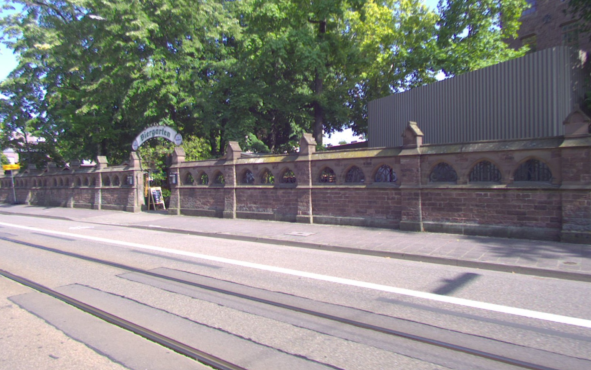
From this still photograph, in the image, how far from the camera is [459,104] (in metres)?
12.0

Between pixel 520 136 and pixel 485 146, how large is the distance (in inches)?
28.5

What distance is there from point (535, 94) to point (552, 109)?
1.94ft

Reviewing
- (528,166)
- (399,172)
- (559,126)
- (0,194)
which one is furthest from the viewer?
(0,194)

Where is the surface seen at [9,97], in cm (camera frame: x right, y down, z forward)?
(-2495, -745, 3251)

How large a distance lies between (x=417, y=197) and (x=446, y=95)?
167 inches

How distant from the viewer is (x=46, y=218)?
18.5 m

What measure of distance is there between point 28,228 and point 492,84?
16072 millimetres

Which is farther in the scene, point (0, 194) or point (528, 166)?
point (0, 194)

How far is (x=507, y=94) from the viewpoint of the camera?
34.9 feet

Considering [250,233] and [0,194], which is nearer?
[250,233]

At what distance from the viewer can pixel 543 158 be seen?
9703 millimetres

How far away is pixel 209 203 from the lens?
597 inches

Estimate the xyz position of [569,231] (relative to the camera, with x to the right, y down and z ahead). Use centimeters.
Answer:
(570, 94, 813)

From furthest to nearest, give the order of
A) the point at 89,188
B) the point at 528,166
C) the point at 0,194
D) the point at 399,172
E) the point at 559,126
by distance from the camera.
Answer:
the point at 0,194
the point at 89,188
the point at 399,172
the point at 559,126
the point at 528,166

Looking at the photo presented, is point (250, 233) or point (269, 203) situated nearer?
point (250, 233)

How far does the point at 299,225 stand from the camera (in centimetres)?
1181

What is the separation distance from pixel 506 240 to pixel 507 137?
11.7 ft

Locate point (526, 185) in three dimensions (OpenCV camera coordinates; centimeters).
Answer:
(514, 1, 865)

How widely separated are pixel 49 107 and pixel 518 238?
3166 centimetres

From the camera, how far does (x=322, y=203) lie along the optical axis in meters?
11.9

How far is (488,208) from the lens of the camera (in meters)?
9.11

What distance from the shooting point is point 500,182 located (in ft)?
29.4
